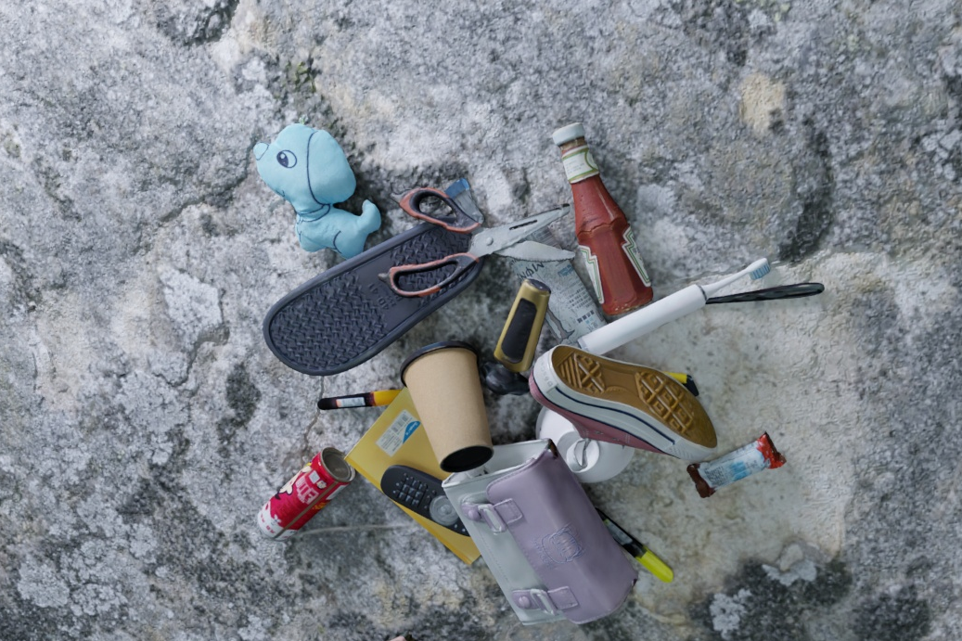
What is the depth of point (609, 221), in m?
0.883
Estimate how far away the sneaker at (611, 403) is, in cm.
89.5
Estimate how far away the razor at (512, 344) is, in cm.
93.0
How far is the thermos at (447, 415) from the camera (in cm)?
94.4
